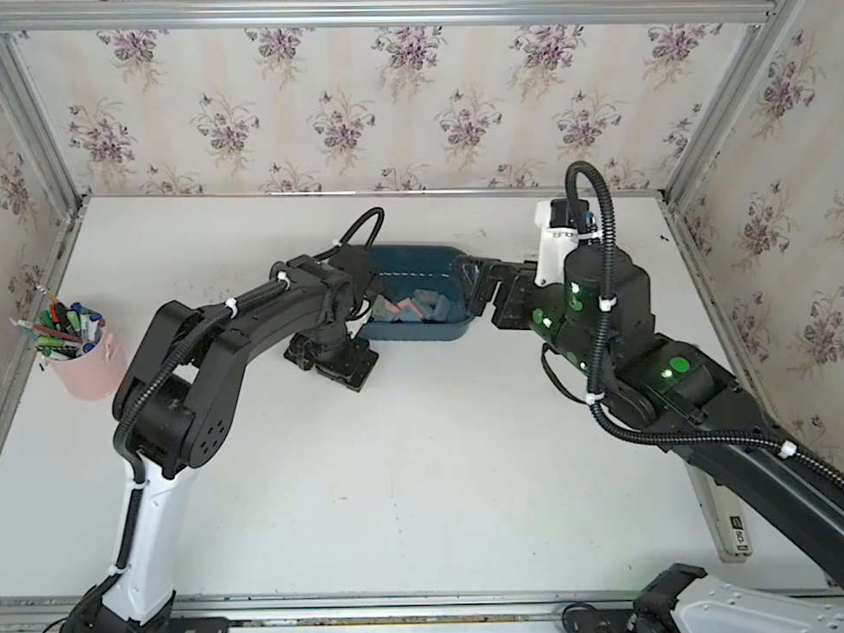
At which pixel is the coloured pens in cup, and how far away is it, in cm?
(64, 331), 90.2 cm
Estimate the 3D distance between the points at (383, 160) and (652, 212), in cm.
51.9
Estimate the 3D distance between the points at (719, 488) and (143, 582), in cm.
70.9
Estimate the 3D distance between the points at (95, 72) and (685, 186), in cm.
108.4
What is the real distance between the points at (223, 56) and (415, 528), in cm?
77.8
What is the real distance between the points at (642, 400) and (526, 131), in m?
0.74
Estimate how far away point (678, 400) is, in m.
0.51
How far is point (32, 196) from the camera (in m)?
1.13
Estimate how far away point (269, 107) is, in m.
1.11
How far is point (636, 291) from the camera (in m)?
0.52
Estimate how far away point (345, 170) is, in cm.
122.3
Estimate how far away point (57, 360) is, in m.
0.87
